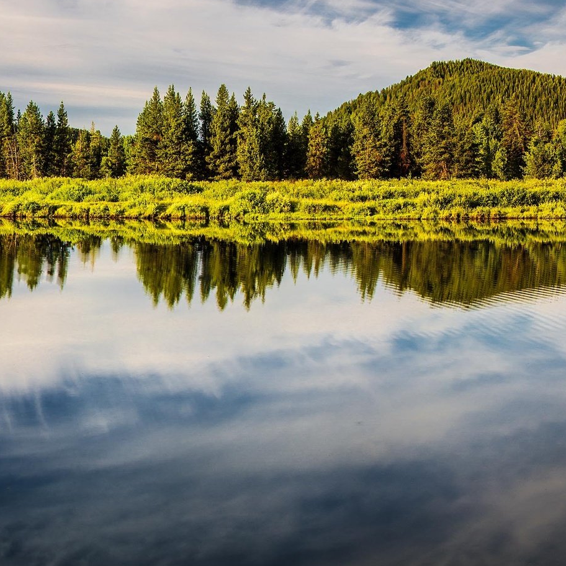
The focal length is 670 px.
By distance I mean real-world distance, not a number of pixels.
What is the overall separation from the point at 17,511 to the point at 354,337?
871cm

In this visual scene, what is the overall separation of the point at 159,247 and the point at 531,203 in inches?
1697

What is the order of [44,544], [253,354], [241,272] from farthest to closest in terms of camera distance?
[241,272] → [253,354] → [44,544]

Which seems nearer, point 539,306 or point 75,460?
point 75,460

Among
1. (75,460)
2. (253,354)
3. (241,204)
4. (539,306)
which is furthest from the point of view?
(241,204)

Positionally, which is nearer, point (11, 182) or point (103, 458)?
point (103, 458)

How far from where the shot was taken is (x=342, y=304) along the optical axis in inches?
705

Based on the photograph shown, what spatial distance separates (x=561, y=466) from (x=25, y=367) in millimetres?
8465

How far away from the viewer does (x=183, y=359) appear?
12130mm

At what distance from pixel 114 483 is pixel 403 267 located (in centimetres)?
1936

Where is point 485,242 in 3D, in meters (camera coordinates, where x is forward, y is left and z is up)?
(35.54, -10.75, 2.15)

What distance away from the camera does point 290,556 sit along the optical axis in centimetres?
598

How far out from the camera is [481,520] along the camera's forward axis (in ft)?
21.9

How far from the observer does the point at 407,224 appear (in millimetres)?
50398

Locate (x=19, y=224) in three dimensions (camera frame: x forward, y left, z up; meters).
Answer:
(44.84, 17.85, 3.97)

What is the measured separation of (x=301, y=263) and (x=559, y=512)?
1994 centimetres

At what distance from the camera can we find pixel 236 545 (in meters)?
6.11

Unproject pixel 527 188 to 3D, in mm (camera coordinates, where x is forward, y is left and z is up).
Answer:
(65125, -23754, 9117)

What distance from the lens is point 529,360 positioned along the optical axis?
12.5 metres

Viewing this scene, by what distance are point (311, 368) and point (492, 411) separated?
3.25 m

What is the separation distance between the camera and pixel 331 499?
22.8 ft

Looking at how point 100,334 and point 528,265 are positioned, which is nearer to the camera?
point 100,334

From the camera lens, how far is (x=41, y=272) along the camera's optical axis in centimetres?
2248
